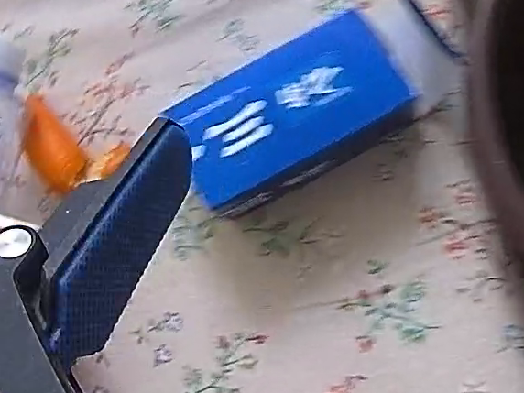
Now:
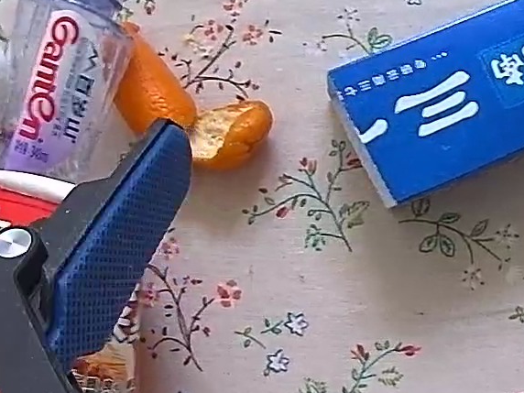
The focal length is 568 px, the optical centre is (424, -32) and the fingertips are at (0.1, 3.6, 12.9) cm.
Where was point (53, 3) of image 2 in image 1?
out of view
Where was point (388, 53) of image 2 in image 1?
[203, 92]
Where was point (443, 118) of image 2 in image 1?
[242, 140]
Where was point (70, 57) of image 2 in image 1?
out of view
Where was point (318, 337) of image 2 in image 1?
[190, 331]
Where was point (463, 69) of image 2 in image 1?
[261, 98]
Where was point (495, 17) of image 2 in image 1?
[286, 52]
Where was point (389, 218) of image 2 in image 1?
[234, 229]
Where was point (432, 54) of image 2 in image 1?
[236, 89]
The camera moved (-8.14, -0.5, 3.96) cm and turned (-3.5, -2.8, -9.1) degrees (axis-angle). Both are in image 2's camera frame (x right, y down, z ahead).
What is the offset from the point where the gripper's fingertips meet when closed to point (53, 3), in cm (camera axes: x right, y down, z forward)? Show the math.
Same point in image 1: out of view, so can't triangulate
Depth by eye: about 17.9 cm
Right of the camera: about -13.9 cm
Down from the camera: about 1.3 cm
From the fingertips = (right, down, depth) - fingertips = (-13.9, 1.3, 17.9) - (0.1, 3.6, 12.9) = (-14.0, -2.3, 5.0) cm
Between the fingers? no
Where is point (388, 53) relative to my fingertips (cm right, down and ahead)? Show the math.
Same point in image 1: (203, 92)
Lens distortion: too large to triangulate
Depth by eye: about 20.6 cm
Right of the camera = (x - centre x) * depth / focal length = (388 - 424) * 20.6 / 568 = -1.3 cm
Down from the camera = (y - centre y) * depth / focal length = (53 - (-32)) * 20.6 / 568 = 3.1 cm
From the fingertips = (right, down, depth) - fingertips = (-1.3, 3.1, 20.6) - (0.1, 3.6, 12.9) = (-1.4, -0.5, 7.7) cm
Between the fingers? no
